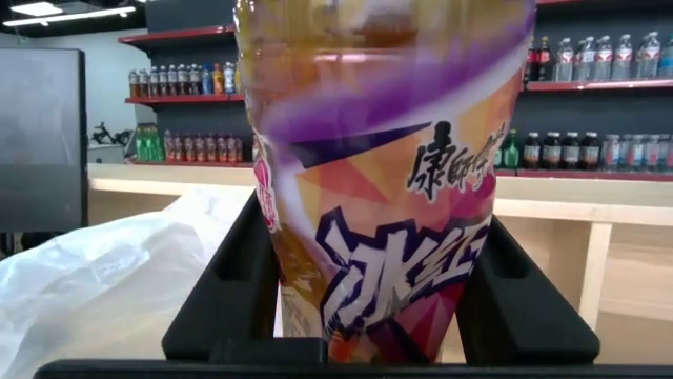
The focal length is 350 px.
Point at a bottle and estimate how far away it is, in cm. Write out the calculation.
Position in the image: (625, 48)
Edge pixels: (620, 80), (625, 33)
Span in pixels = √((625 - 620)² + (80 - 33)²) = 47 px
Real span ≈ 20.3 cm
Depth = focal length × real span / span in pixels = 350 × 20.3 / 47 = 151.2 cm
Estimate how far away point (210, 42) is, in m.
2.037
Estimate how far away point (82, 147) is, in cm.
54.3
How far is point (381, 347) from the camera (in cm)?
8.7
